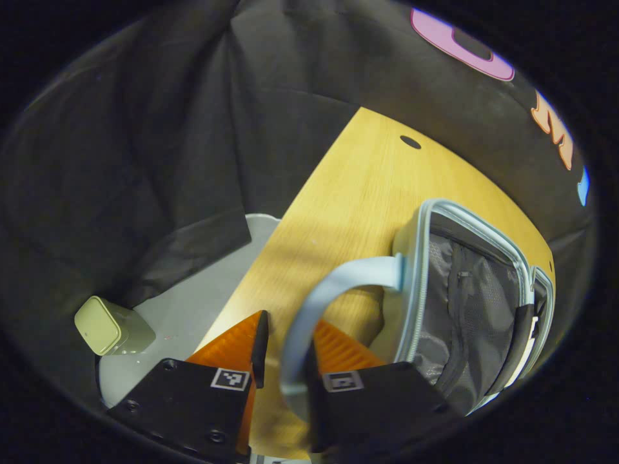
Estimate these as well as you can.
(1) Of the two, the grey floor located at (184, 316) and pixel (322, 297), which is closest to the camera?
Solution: Pixel (322, 297).
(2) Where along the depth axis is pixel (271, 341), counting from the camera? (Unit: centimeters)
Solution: About 12.9 cm.
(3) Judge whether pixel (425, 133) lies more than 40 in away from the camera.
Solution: Nope.
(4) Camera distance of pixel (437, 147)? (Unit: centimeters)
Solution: About 42.4 cm.
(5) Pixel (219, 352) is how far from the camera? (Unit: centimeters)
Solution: About 7.8 cm.
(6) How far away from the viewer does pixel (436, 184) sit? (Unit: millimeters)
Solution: About 309 mm.
